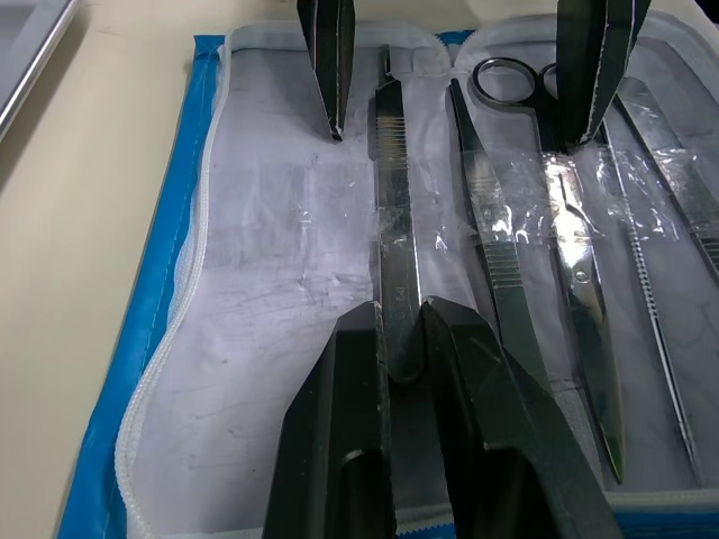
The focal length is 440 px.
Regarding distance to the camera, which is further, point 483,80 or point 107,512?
point 483,80

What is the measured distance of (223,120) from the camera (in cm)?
14.5

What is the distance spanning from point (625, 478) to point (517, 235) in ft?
0.196

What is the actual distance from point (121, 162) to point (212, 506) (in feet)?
0.356

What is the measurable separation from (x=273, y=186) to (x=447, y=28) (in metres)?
0.100

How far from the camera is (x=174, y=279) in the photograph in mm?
115

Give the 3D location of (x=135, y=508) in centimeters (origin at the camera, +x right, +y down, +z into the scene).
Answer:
(-4.4, 4.7, 8.7)

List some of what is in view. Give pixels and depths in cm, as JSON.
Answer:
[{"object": "instruments", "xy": [506, 225], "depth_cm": 11.8}]

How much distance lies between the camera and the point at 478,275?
11.1cm

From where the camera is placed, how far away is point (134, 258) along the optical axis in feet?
0.398

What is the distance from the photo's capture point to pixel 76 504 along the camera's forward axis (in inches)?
3.47

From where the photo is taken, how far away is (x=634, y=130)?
13.4cm

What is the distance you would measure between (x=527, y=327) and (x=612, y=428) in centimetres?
2.7

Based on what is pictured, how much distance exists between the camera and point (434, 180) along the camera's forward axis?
5.04 inches

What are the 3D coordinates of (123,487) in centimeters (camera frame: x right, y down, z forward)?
(-4.8, 4.4, 8.9)

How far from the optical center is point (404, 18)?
0.577 feet

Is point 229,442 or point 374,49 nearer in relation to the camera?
point 229,442

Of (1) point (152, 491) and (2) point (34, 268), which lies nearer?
(1) point (152, 491)
